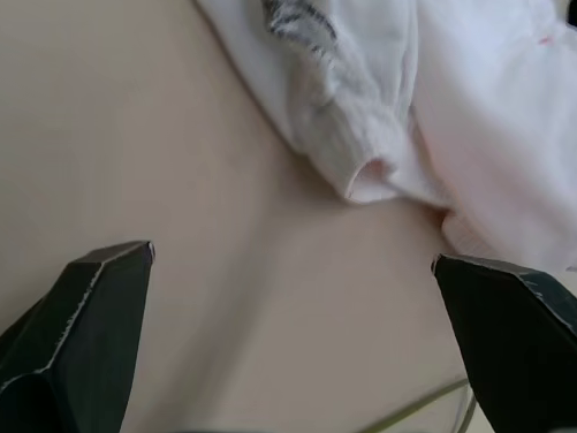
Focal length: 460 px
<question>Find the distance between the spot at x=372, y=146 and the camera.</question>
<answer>6.6 in</answer>
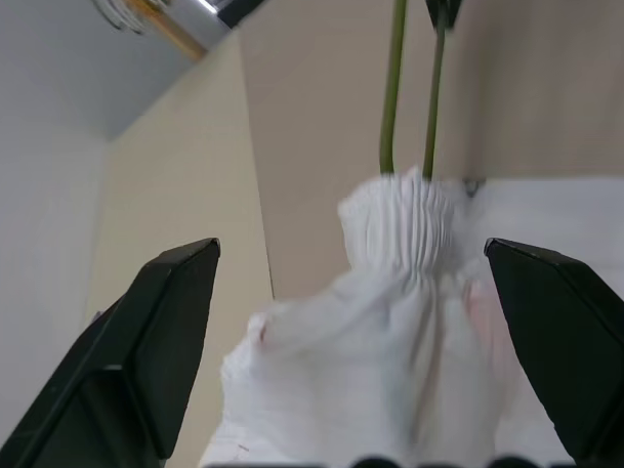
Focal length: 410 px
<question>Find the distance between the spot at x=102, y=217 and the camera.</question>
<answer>29.0 in</answer>
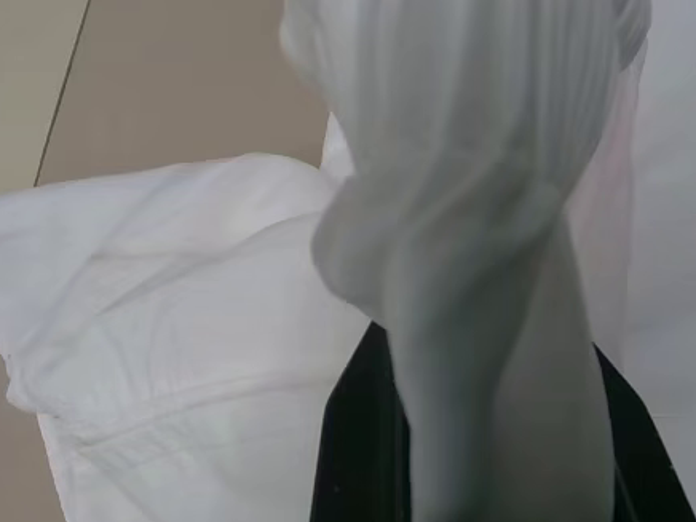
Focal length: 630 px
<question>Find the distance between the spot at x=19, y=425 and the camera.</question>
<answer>8.5 in</answer>
